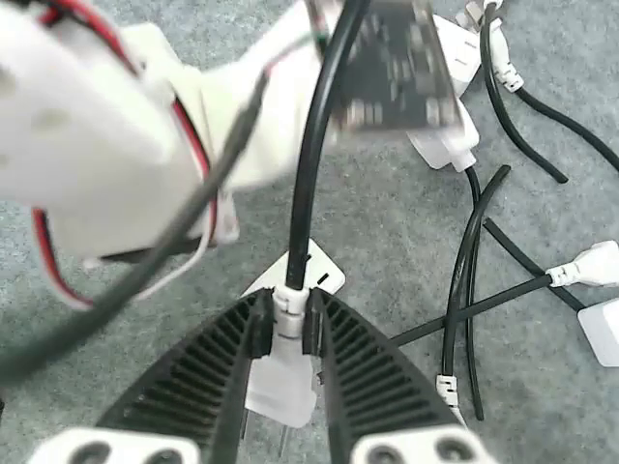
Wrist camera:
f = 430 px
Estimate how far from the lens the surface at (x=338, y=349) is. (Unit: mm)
105 mm.
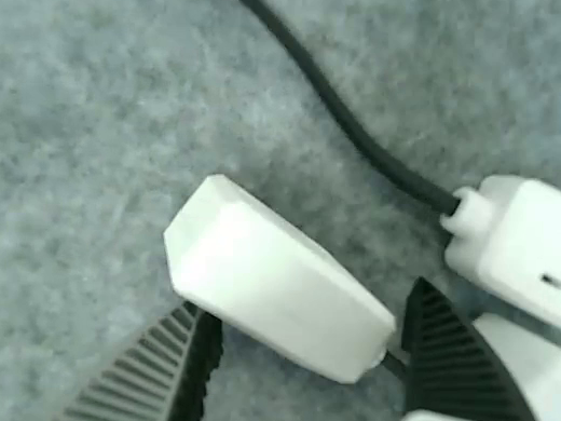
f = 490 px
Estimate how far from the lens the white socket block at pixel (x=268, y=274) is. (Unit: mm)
93 mm.
